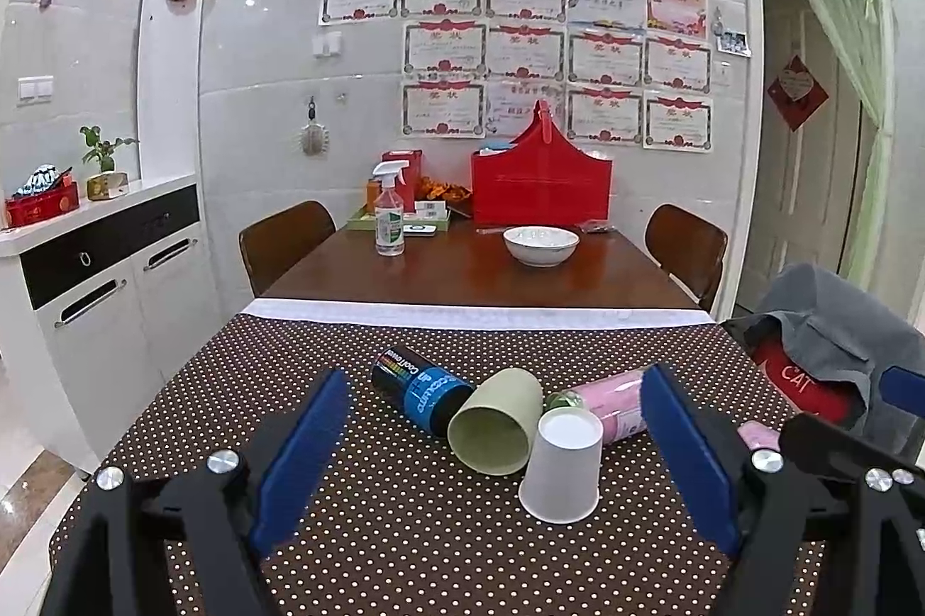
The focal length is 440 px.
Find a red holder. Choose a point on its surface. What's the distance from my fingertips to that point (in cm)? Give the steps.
Where the fingertips would meet: at (490, 370), depth ≈ 13.1 cm
Red holder: at (540, 178), depth ≈ 125.7 cm
Forward = object depth - fingertip depth = 125.7 - 13.1 = 112.6 cm
Right of the fingertips ≈ 14.2 cm
Down from the fingertips ≈ -26.3 cm
Distance = √(forward² + right² + down²) = √(112.6² + 14.2² + (-26.3)²) = 116.5 cm
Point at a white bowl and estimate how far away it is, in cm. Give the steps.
Pixel: (540, 244)
Edges: (506, 247), (576, 247)
Apparent size = 576 - 506 = 70 px
Real size ≈ 15.1 cm
Depth = focal length × real size / apparent size = 440 × 15.1 / 70 = 94.9 cm
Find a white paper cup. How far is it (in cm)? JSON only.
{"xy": [561, 464], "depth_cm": 31.1}
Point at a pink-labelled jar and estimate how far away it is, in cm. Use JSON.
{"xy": [610, 398], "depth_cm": 40.3}
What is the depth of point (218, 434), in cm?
38.7
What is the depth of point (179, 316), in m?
1.289
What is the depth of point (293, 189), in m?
1.452
